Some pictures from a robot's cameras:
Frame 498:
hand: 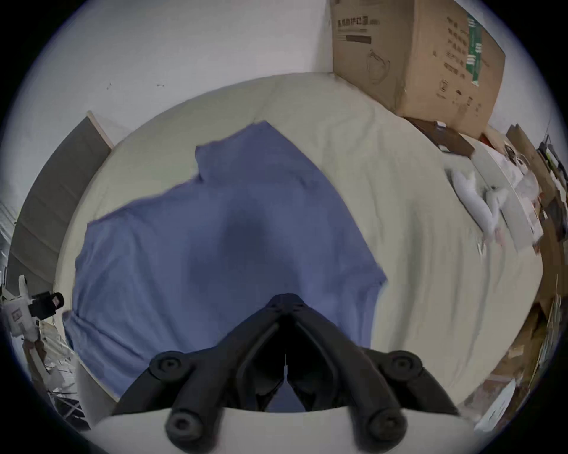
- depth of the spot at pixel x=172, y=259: 19.0 cm
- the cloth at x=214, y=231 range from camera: 20.1 cm
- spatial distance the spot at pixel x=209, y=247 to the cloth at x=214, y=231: 2.2 cm
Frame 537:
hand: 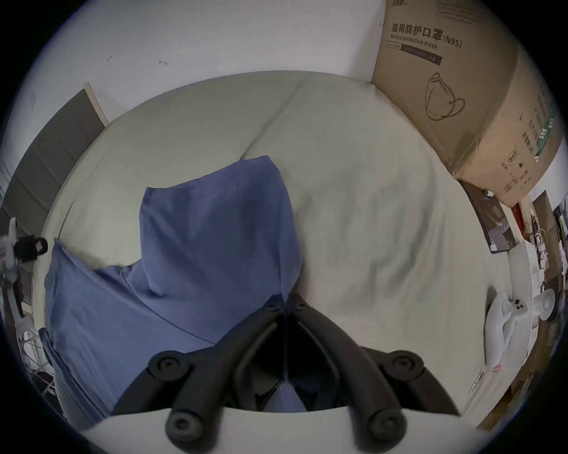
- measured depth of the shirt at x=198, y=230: 15.5 cm
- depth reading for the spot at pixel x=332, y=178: 18.4 cm
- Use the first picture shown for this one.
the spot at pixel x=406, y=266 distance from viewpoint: 15.3 cm
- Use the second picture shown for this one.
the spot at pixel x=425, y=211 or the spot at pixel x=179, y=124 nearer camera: The spot at pixel x=425, y=211
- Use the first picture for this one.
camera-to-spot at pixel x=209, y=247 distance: 19.2 cm
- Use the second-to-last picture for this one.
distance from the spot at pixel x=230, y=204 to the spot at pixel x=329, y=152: 17.4 cm
